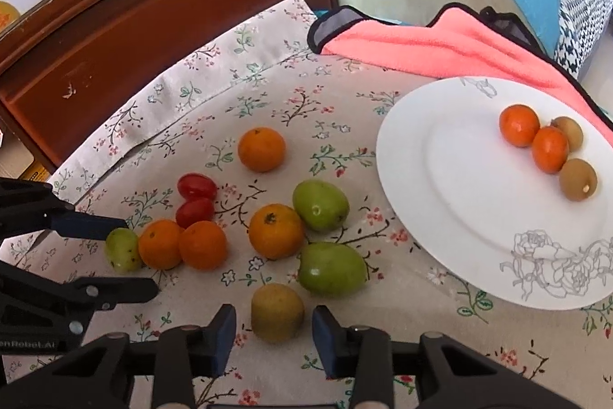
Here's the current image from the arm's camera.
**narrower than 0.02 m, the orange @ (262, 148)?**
No

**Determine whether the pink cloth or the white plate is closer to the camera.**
The white plate

